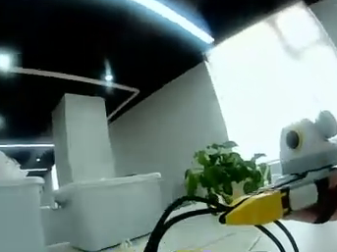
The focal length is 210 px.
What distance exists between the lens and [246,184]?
0.86 m

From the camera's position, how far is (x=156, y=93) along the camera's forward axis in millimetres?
3786

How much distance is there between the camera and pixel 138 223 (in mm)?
717

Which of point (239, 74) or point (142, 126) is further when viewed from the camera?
point (142, 126)

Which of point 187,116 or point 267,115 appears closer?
point 267,115

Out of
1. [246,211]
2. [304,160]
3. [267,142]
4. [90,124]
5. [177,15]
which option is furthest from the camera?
[90,124]

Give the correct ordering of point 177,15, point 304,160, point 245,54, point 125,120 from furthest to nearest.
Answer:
1. point 125,120
2. point 245,54
3. point 177,15
4. point 304,160

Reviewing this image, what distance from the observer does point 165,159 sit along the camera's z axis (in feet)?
11.34

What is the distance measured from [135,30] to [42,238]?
2703 mm

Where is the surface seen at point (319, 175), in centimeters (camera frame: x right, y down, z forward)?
(17.0, 4.8, 18.2)

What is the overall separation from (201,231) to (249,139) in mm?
2160

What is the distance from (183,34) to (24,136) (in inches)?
167.58

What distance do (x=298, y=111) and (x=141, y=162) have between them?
2870mm

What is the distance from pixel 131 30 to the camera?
8.495 ft

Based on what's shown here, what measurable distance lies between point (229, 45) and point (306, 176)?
3069 millimetres

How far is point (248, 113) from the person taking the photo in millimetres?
2622

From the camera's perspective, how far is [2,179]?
1.438 feet

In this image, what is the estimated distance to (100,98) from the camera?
11.549 ft

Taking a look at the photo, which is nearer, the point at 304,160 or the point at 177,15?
the point at 304,160

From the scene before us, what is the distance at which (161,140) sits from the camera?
11.683 feet

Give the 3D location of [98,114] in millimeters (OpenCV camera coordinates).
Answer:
(-1162, -215, 3346)

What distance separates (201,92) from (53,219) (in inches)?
107.25

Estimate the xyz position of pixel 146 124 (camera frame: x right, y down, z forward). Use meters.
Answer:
(-0.424, -0.039, 3.901)
